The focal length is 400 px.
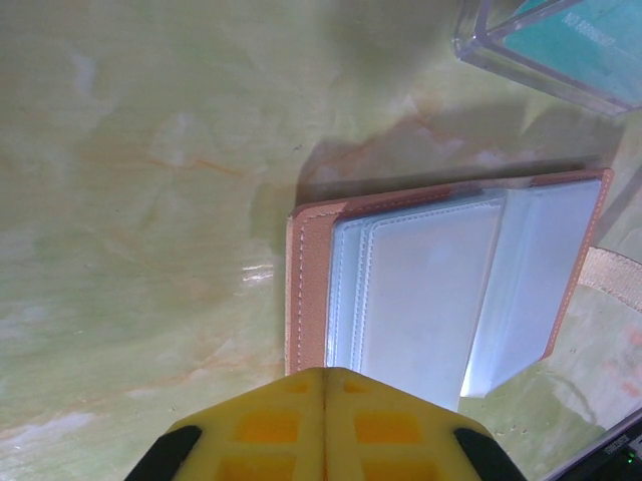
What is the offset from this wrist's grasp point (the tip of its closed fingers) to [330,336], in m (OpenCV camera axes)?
(0.002, 0.000, 0.025)

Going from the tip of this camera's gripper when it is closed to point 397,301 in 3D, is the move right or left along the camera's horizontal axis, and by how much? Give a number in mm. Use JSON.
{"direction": "right", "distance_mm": 23}

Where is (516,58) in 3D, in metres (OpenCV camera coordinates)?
(0.063, -0.058, 0.125)

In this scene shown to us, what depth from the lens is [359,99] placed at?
10.5 cm

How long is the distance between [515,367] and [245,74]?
176mm

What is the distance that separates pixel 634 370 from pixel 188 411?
1.279ft

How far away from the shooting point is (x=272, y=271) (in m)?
0.111

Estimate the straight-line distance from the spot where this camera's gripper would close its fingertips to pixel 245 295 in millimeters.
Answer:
30

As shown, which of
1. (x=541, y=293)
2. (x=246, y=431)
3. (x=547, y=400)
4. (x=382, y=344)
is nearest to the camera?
(x=246, y=431)

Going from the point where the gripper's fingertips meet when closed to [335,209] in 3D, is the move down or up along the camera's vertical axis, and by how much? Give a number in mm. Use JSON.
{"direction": "up", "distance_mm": 38}

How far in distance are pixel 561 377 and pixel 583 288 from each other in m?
0.072

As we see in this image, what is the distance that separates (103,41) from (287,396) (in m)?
0.075

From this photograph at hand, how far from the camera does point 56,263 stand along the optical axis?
8.3cm

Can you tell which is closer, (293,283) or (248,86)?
(248,86)

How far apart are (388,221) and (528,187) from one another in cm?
6.7

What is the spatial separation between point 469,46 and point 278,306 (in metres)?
0.096

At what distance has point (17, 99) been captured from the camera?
7.0 centimetres

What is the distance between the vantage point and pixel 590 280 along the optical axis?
20.1 cm

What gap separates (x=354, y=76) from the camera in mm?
102

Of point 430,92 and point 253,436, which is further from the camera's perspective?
point 430,92

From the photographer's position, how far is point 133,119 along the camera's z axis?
0.080 m

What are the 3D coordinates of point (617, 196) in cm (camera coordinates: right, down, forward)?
(15.3, -2.2, 20.1)

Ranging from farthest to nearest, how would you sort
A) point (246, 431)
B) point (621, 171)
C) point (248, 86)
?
point (621, 171), point (248, 86), point (246, 431)

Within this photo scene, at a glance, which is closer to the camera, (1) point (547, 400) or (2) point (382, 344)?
(2) point (382, 344)

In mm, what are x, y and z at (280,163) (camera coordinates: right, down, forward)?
(-10, -19, 100)

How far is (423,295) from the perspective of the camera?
130 millimetres

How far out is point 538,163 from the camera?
0.156 meters
